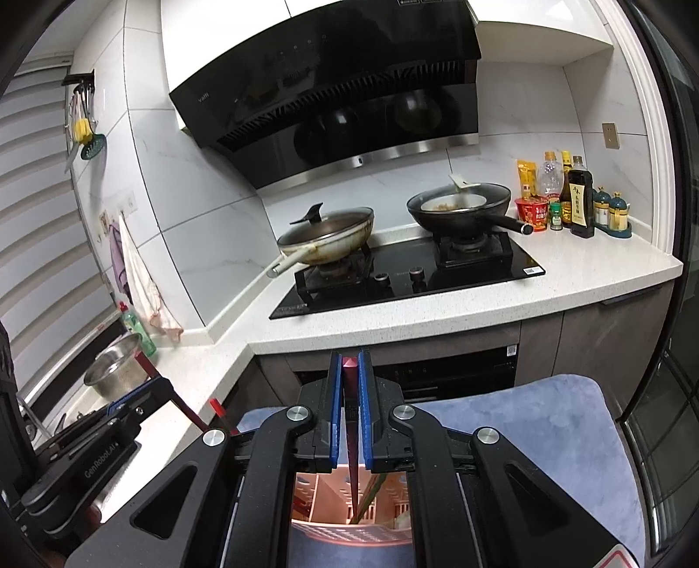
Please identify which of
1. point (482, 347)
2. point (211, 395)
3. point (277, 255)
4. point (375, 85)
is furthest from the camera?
point (277, 255)

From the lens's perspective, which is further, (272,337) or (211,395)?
(272,337)

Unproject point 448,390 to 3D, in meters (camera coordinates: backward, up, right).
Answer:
(-0.651, -0.254, 0.257)

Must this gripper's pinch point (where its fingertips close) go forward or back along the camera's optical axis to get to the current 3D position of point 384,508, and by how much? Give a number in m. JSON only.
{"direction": "forward", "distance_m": 0.102}

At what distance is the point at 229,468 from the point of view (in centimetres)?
5.7

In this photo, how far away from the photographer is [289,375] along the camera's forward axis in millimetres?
727

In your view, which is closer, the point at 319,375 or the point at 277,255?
the point at 319,375

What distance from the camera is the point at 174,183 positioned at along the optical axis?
0.628 metres

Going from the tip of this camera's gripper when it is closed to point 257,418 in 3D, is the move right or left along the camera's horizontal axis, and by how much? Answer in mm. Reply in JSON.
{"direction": "left", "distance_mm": 194}

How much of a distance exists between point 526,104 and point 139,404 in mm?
1295

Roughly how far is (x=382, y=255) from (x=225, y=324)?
580 millimetres

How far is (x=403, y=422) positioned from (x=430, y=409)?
393 mm

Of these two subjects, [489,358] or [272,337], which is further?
[272,337]

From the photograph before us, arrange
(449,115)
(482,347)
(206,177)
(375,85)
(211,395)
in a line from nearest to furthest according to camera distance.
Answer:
(211,395)
(482,347)
(375,85)
(449,115)
(206,177)

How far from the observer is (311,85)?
1.874ft

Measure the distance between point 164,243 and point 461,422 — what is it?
2.598 ft

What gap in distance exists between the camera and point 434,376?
2.098ft

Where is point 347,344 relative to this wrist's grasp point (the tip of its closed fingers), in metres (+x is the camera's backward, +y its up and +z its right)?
(-0.484, -0.080, -0.011)

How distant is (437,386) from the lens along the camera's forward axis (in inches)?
25.65

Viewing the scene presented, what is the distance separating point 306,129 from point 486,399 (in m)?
0.917

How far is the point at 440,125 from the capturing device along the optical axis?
29.65 inches

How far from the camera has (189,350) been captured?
0.726 m

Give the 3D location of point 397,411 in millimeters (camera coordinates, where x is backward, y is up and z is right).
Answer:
(-77, -36, 14)

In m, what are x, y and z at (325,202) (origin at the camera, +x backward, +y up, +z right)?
(-1.065, 0.376, -0.105)

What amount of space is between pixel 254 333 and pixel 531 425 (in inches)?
27.05

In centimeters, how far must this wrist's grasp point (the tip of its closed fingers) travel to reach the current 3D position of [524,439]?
34.9

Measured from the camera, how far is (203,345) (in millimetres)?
727
